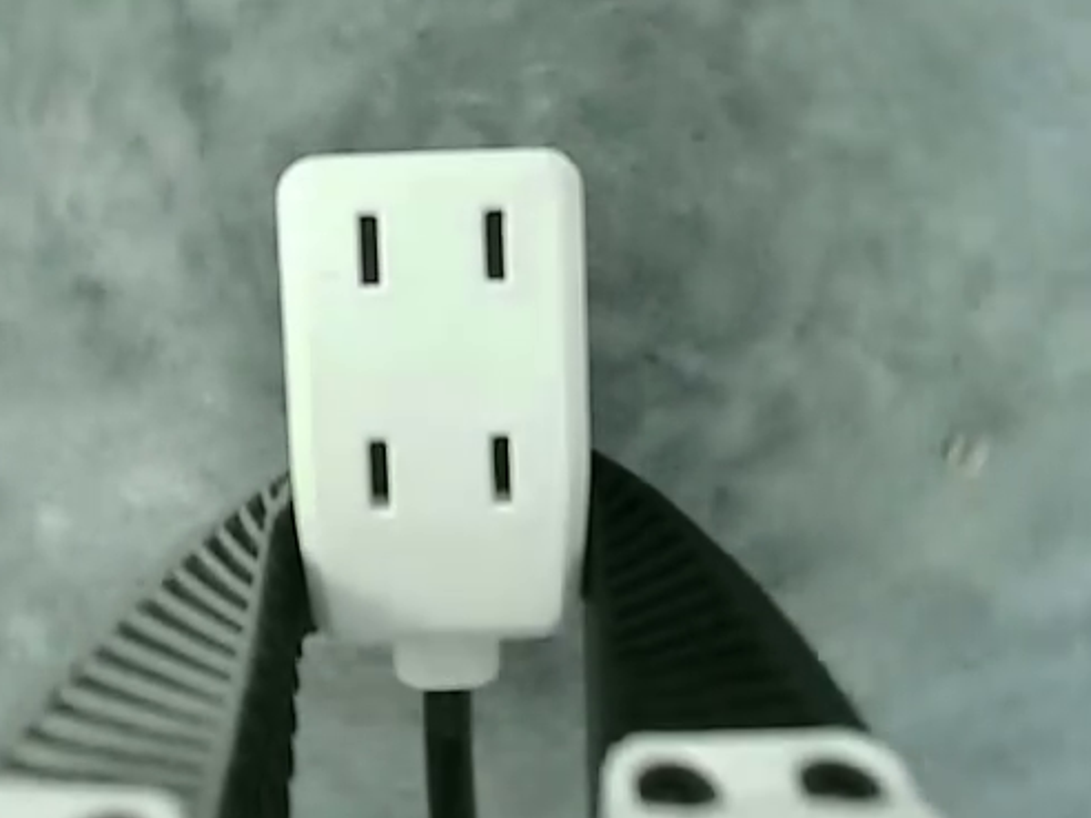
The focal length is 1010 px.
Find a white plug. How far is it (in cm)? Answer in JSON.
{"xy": [431, 262], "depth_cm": 9.8}
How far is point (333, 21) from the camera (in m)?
0.11
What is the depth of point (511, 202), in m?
0.10
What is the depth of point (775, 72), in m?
0.11
